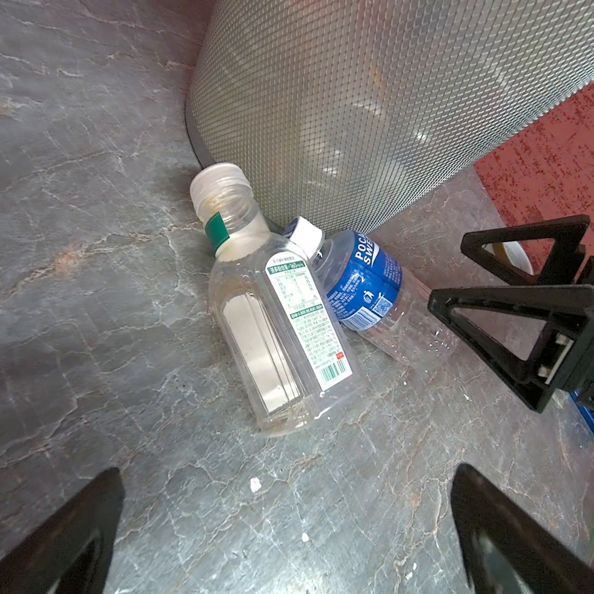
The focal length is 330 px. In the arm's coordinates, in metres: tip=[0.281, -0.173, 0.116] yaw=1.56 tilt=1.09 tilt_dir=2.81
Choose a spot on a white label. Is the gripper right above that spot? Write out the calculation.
White label: at (295, 287)
Where the gripper would land: (173, 498)
Error right in the image ≈ 0.036 m
Error up in the image ≈ 0.098 m
Image right, in the arm's axes = (cos(yaw), sin(yaw)) = (cos(1.56), sin(1.56)) = (0.011, 1.000)
Image up, in the arm's axes = (-sin(yaw), cos(yaw)) = (-1.000, 0.011)
Move = error right * image right + error up * image up = 0.036 * (0.011, 1.000) + 0.098 * (-1.000, 0.011) = (-0.098, 0.037) m
New position = tip + move = (0.281, -0.173) + (-0.098, 0.037) = (0.183, -0.136) m
Distance to move = sqrt((-0.098)^2 + 0.037^2) = 0.105 m
Lined up (within 0.02 m)? 0.105 >= 0.02, so no
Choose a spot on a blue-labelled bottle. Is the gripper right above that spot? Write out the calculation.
Blue-labelled bottle: at (377, 300)
Where the gripper would land: (173, 498)
Error right in the image ≈ 0.113 m
Error up in the image ≈ 0.116 m
Image right, in the arm's axes = (cos(yaw), sin(yaw)) = (cos(1.56), sin(1.56)) = (0.011, 1.000)
Image up, in the arm's axes = (-sin(yaw), cos(yaw)) = (-1.000, 0.011)
Move = error right * image right + error up * image up = 0.113 * (0.011, 1.000) + 0.116 * (-1.000, 0.011) = (-0.115, 0.114) m
New position = tip + move = (0.281, -0.173) + (-0.115, 0.114) = (0.166, -0.059) m
Distance to move = sqrt((-0.115)^2 + 0.114^2) = 0.162 m
Lined up (within 0.02 m)? 0.162 >= 0.02, so no
